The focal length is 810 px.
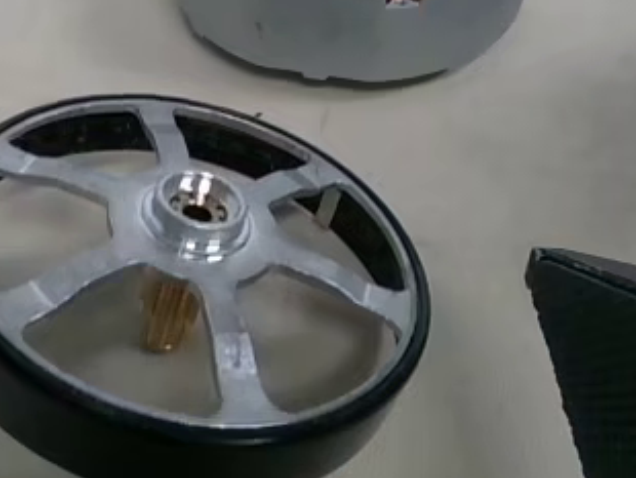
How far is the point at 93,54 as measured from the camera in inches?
7.35

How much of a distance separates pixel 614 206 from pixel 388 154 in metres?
0.046

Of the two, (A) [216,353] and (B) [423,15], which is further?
(B) [423,15]

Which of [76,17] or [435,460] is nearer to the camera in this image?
[435,460]

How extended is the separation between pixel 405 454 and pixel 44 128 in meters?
0.079

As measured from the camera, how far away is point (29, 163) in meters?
0.127

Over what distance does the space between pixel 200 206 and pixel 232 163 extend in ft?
0.077

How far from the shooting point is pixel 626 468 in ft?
0.289

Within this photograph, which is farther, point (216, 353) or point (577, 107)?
point (577, 107)

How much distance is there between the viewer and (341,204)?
0.474ft

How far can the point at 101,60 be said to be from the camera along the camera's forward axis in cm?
18.6

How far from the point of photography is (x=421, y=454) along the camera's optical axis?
0.125 m

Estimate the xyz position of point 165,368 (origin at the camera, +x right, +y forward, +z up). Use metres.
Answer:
(-0.025, 0.133, -0.021)

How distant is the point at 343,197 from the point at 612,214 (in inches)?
2.41

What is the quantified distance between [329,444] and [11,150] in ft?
0.224

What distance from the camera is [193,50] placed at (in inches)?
7.62

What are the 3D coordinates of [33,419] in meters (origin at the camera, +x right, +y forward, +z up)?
(-0.036, 0.099, -0.023)

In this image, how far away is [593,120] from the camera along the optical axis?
19.1cm

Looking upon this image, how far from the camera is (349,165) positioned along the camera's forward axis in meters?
0.172

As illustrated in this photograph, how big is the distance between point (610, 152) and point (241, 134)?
8.5 cm

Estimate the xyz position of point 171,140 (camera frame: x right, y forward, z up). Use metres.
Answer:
(-0.025, 0.137, 0.017)
